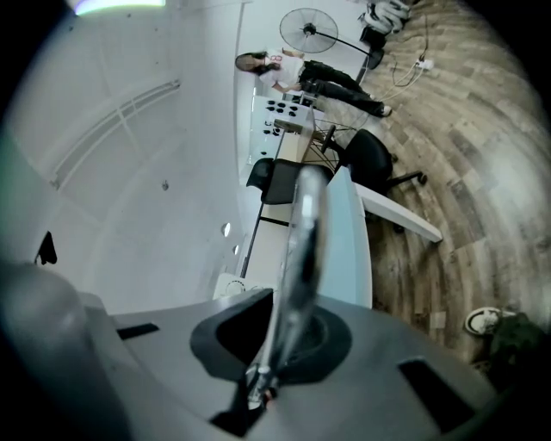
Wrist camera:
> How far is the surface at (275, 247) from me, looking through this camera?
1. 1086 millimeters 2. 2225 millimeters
1.
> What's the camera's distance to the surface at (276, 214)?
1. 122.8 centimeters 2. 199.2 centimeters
1.
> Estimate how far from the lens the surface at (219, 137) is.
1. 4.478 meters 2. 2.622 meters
2.
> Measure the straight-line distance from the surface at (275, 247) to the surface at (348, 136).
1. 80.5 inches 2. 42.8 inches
1.
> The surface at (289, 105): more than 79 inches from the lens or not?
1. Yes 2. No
1.
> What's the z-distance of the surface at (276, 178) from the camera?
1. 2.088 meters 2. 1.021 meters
2.
